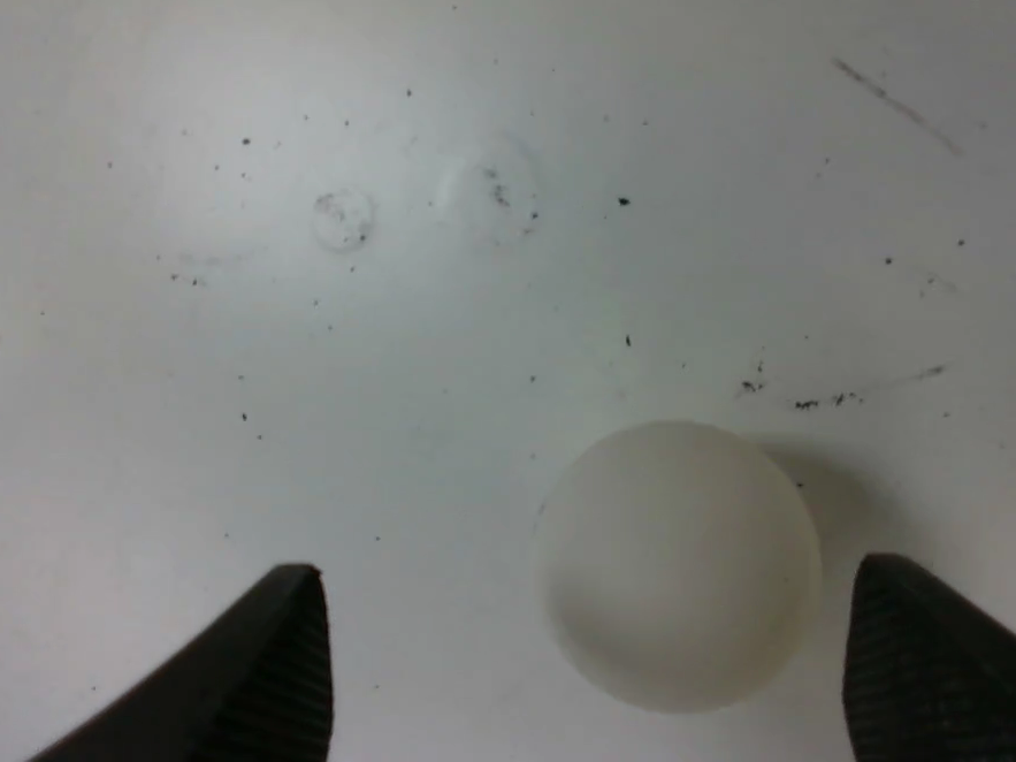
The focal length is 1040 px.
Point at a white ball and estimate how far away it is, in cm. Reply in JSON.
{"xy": [673, 539], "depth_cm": 13.4}
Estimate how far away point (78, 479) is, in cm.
20.1
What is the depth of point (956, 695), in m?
0.091
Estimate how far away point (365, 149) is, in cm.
18.2
